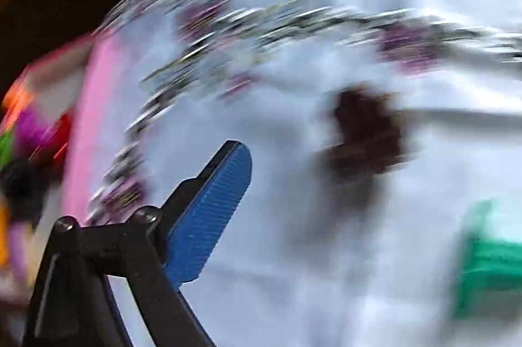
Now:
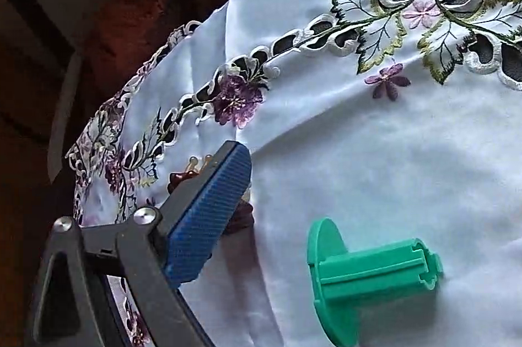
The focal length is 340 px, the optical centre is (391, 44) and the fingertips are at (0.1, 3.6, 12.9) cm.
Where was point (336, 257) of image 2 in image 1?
[497, 239]
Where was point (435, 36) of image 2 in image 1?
out of view
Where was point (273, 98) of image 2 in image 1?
[449, 73]
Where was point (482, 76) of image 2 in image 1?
out of view
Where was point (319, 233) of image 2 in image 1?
[484, 212]
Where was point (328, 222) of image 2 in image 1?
[492, 206]
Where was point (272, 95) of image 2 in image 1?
[447, 69]
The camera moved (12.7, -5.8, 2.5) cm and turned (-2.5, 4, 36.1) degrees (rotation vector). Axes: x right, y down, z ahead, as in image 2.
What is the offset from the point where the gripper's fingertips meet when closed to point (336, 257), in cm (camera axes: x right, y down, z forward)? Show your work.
In image 1: (497, 239)
Lens distortion: too large to triangulate
Estimated depth ≈ 14.5 cm
Right of the camera ≈ -2.8 cm
Down from the camera ≈ 10.8 cm
From the fingertips = (right, down, depth) - fingertips = (-2.8, 10.8, 14.5) - (0.1, 3.6, 12.9) = (-2.9, 7.2, 1.6) cm
Is that point where the fingertips would close? no
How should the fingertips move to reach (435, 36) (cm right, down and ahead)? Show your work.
In image 1: out of view, so can't triangulate
Estimated depth ≈ 23.2 cm
Right of the camera = (x - centre x) · depth / focal length = (435 - 391) · 23.2 / 340 = 3.0 cm
Down from the camera = (y - centre y) · depth / focal length = (36 - 44) · 23.2 / 340 = -0.5 cm
From the fingertips = (right, down, depth) - fingertips = (3.0, -0.5, 23.2) - (0.1, 3.6, 12.9) = (2.9, -4.1, 10.3) cm
Is that point where the fingertips would close? no
